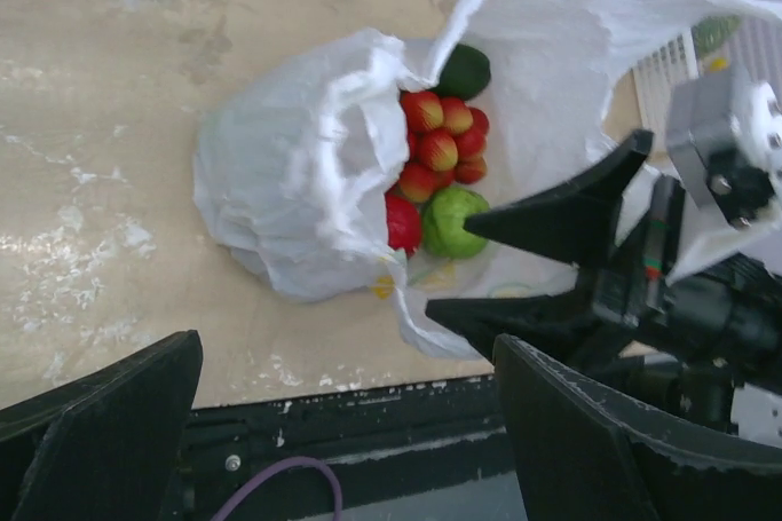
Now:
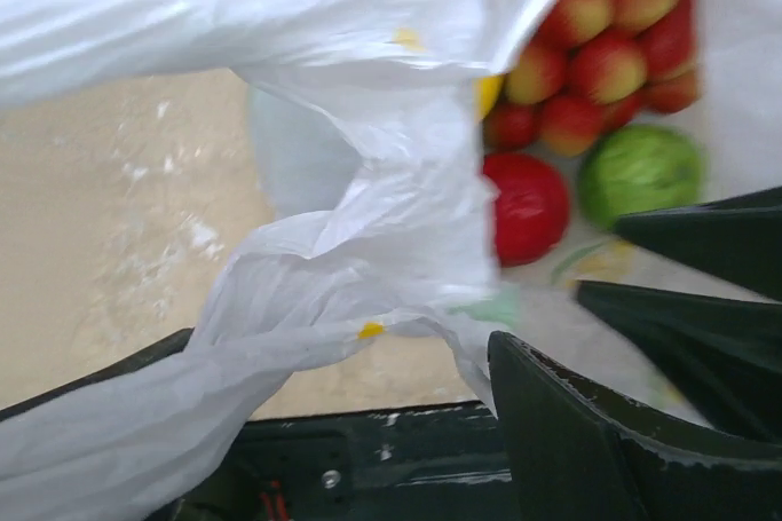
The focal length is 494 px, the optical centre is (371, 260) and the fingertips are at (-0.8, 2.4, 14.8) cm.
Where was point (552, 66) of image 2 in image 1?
[409, 143]
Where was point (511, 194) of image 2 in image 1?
[391, 212]
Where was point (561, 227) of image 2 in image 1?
[416, 243]
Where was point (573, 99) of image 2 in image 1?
[420, 165]
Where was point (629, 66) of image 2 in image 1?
[450, 151]
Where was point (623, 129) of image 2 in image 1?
[446, 188]
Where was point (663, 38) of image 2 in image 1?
[467, 138]
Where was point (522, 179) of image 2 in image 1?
[395, 205]
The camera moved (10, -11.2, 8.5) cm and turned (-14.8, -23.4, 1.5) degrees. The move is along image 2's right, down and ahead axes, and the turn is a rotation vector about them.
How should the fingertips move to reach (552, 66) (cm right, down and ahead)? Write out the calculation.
In image 1: (409, 143)
Lens distortion: small
With the camera's turn undone = (409, 143) rotated by (14.8, 23.4, -1.5) degrees = (645, -38)
Disparity in y = -38 - 66 = -104 px
Pixels from centre = -38 - 260 = -298 px
Depth = (focal length × move down - pixels from centre × move ahead) / disparity = (494 × (-11.2) - (-298) × 8.5) / (-104) = (-5532.8 - (-2533)) / (-104) = -2999.8 / (-104) = 28.8 cm
Right of the camera = (x - centre x) × depth / focal length = (552 - 371) × 28.8 / 494 = 10.6 cm
Down from the camera = (y - centre y) × depth / focal length = (66 - 260) × 28.8 / 494 = -11.3 cm
Offset = (right, down, depth) - fingertips = (10.6, -11.3, 28.8) - (-0.8, 2.4, 14.8) = (11.4, -13.7, 14.0) cm
Between the fingers? no
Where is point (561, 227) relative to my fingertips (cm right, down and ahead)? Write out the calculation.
In image 1: (416, 243)
Lens distortion: small
With the camera's turn undone = (416, 243) rotated by (14.8, 23.4, -1.5) degrees = (647, 93)
Disparity in y = 93 - 227 = -134 px
Pixels from centre = 93 - 260 = -167 px
Depth = (focal length × move down - pixels from centre × move ahead) / disparity = (494 × (-11.2) - (-167) × 8.5) / (-134) = (-5532.8 - (-1419.5)) / (-134) = -4113.3 / (-134) = 30.7 cm
Right of the camera = (x - centre x) × depth / focal length = (561 - 371) × 30.7 / 494 = 11.8 cm
Down from the camera = (y - centre y) × depth / focal length = (227 - 260) × 30.7 / 494 = -2.1 cm
Offset = (right, down, depth) - fingertips = (11.8, -2.1, 30.7) - (-0.8, 2.4, 14.8) = (12.6, -4.5, 15.9) cm
Between the fingers? no
